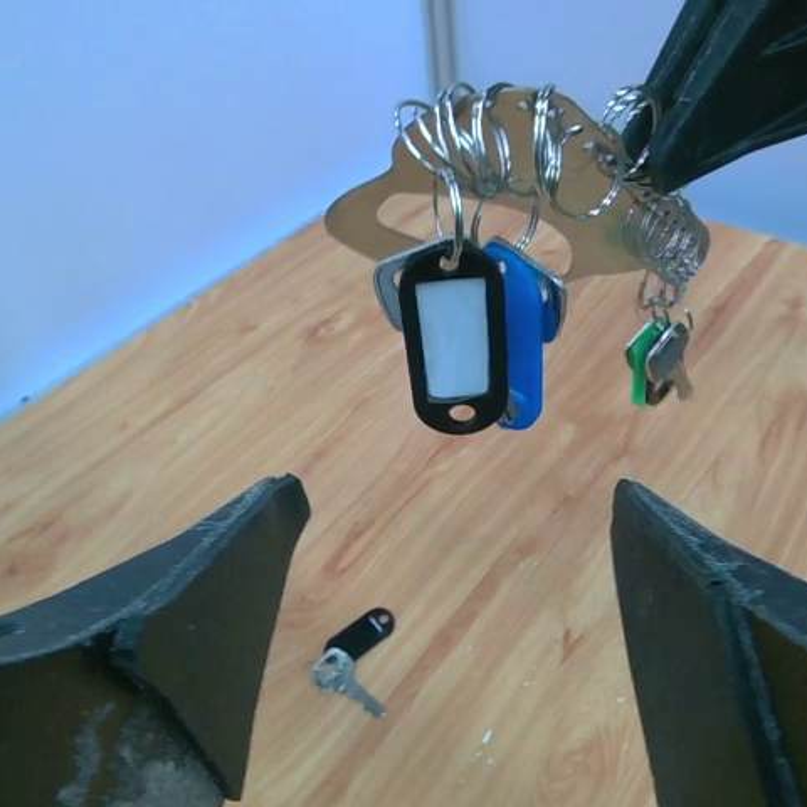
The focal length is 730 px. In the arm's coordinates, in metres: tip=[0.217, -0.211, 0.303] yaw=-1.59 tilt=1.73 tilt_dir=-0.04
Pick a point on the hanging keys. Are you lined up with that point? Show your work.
Hanging keys: at (454, 337)
Going straight down, the gripper lands: below the image
Offset right in the image ≈ 0.004 m
Offset up in the image ≈ 0.024 m
Image right, in the arm's axes = (cos(yaw), sin(yaw)) = (cos(-1.59), sin(-1.59)) = (-0.019, -1.000)
Image up, in the arm's axes = (-sin(yaw), cos(yaw)) = (1.000, -0.019)
Move = offset right × image right + offset up × image up = 0.004 × (-0.019, -1.000) + 0.024 × (1.000, -0.019) = (0.024, -0.004) m
Goal = tip + move = (0.217, -0.211) + (0.024, -0.004) = (0.241, -0.215) m
Distance to move = √(0.024² + (-0.004)²) = 0.024 m
Lined up (within 0.02 m)? 0.024 ≥ 0.02, so no
